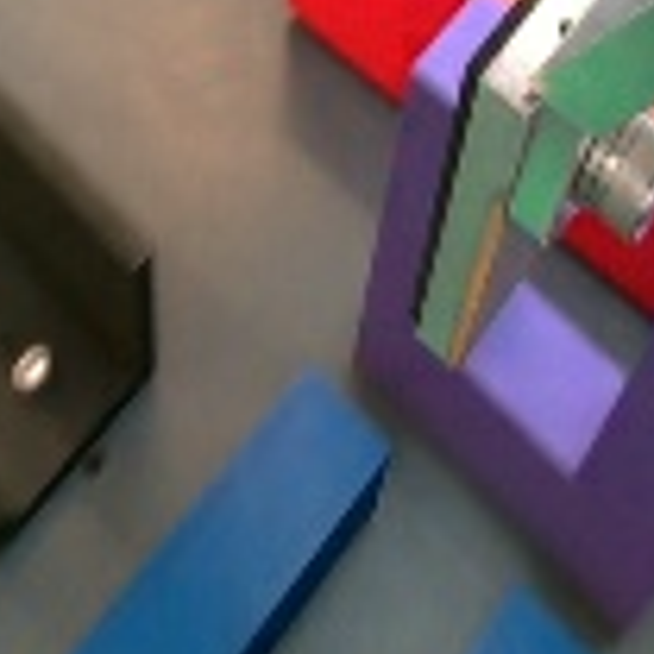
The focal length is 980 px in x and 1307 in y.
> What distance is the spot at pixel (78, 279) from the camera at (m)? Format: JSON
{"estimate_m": 0.296}
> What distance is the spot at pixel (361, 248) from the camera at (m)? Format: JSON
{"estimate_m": 0.338}
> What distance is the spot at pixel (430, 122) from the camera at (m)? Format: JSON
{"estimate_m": 0.242}
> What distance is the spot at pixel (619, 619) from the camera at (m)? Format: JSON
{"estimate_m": 0.291}
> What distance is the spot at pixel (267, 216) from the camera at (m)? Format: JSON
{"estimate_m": 0.339}
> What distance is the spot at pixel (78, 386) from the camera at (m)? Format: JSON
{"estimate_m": 0.298}
